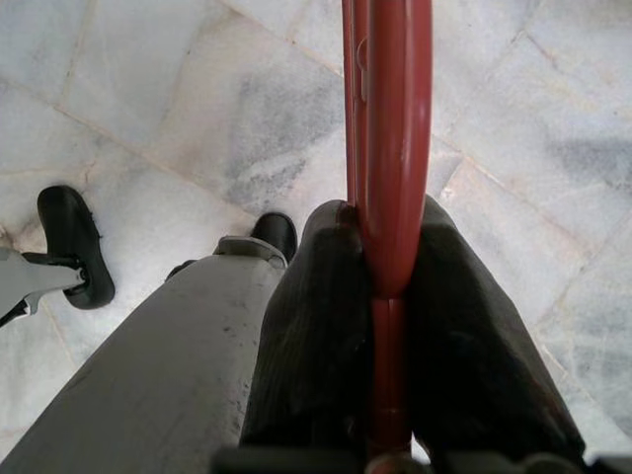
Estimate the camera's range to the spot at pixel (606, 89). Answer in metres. 0.624 metres
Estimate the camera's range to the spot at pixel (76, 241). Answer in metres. 0.612 metres
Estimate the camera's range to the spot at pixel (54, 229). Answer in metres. 0.609 metres
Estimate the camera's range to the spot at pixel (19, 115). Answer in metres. 0.585 metres
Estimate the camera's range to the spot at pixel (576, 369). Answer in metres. 0.683 metres
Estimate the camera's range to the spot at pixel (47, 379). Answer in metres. 0.662 metres
